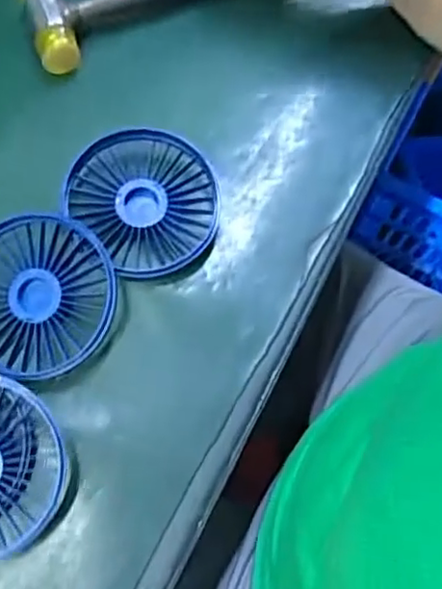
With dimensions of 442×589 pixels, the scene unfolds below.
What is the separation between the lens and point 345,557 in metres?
0.30

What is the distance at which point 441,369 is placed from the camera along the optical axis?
31.2 cm

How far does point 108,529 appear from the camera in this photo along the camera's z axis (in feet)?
0.98

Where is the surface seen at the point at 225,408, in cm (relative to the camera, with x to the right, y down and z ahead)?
(0.2, 6.2, 33.5)

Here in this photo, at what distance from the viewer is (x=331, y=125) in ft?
1.32

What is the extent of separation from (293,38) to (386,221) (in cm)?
48.3

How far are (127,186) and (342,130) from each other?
141 millimetres

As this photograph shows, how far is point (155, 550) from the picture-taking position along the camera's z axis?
0.30 m

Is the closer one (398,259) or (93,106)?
(93,106)

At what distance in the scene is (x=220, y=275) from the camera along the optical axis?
0.36 m

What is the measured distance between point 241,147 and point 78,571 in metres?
0.26

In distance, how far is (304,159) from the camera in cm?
39.1

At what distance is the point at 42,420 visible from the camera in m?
0.30

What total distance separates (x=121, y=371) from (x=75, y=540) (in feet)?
0.29

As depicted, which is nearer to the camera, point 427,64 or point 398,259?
point 427,64

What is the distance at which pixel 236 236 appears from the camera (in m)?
0.36

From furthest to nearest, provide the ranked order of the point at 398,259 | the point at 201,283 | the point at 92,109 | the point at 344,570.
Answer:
the point at 398,259, the point at 92,109, the point at 201,283, the point at 344,570

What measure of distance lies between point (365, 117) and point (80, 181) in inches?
7.15

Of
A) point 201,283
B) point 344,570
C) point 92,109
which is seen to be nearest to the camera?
point 344,570

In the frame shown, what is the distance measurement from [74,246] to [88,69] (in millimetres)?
129

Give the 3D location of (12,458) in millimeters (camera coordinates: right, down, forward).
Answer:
(-102, 80, 294)

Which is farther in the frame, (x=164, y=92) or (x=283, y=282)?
(x=164, y=92)

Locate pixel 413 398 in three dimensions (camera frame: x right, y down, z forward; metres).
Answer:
(0.095, 0.052, 0.311)
